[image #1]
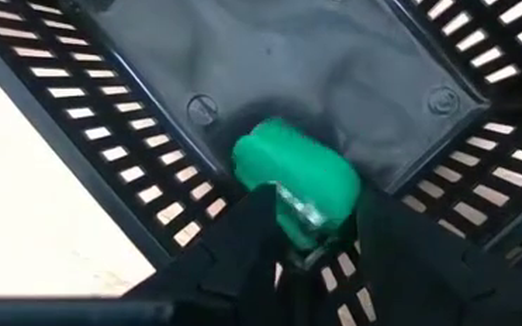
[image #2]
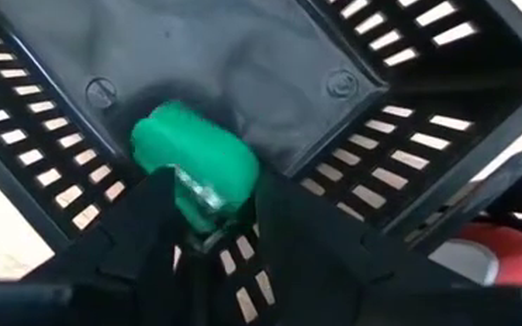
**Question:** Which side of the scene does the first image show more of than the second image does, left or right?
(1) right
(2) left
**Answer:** 2

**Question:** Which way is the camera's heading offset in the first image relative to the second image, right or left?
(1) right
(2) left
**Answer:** 2

